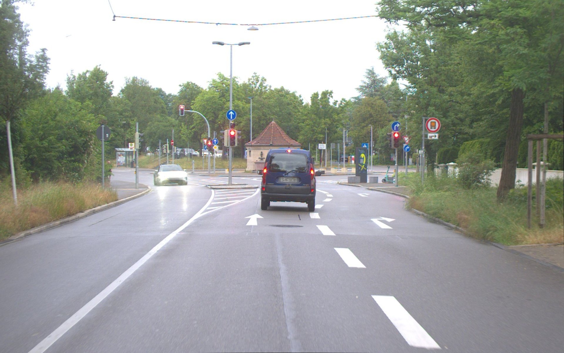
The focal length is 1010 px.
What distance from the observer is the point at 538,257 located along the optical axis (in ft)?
53.9

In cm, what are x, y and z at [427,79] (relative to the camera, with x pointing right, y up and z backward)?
(760, 479, -5198)

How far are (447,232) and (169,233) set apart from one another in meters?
5.96

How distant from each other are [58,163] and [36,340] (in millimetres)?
43476

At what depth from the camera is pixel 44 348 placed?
7981 millimetres

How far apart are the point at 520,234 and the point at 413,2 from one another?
7.11 m

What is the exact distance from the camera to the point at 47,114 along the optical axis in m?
50.2

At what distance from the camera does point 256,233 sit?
64.8 ft

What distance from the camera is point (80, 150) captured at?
53188 millimetres

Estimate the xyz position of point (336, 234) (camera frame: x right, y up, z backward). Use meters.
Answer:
(1.12, -1.21, -20.01)

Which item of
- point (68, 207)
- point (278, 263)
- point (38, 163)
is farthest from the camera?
point (38, 163)

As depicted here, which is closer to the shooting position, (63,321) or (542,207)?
(63,321)

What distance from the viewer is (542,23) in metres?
23.4

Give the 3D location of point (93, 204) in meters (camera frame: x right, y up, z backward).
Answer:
(-5.37, -0.90, -28.93)

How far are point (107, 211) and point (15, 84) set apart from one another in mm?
8101

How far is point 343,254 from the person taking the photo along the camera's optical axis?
15933mm

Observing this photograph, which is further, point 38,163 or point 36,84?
point 38,163

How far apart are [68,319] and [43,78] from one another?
13652mm

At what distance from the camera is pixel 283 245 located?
17211mm

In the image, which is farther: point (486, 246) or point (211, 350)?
point (486, 246)

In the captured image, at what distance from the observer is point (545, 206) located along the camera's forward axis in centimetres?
2037

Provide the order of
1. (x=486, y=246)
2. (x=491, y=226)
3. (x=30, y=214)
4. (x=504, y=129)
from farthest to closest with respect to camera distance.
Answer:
(x=504, y=129) → (x=30, y=214) → (x=491, y=226) → (x=486, y=246)

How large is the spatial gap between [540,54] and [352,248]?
5.54 metres
